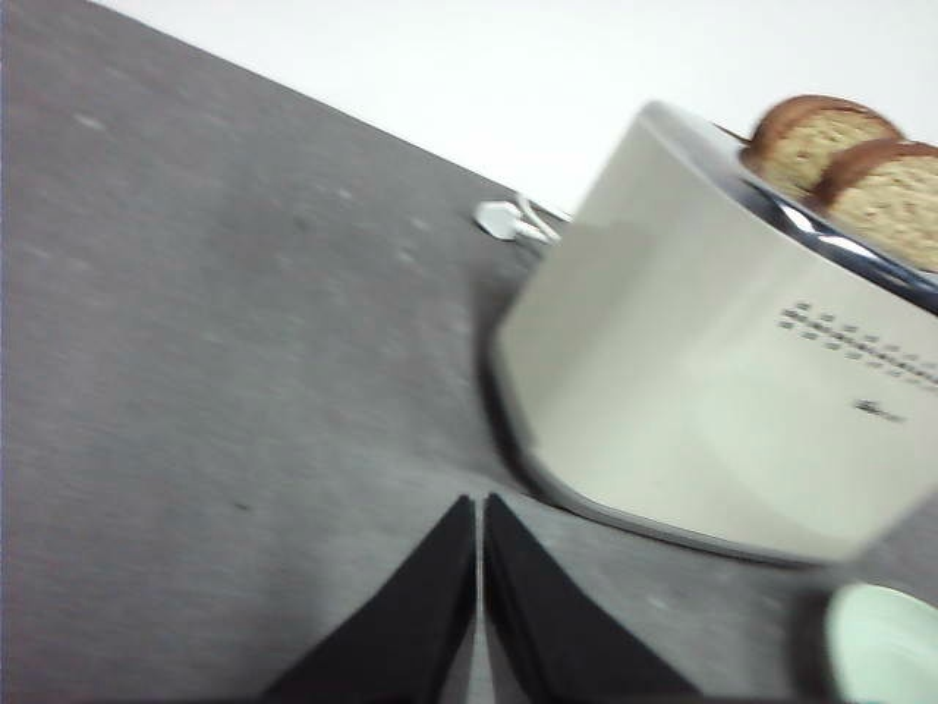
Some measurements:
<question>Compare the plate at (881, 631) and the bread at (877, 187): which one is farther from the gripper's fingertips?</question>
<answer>The plate.</answer>
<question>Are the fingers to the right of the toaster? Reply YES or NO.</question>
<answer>NO.</answer>
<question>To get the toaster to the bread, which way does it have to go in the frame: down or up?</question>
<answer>Up.</answer>
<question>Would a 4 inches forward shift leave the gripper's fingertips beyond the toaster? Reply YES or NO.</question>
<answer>NO.</answer>
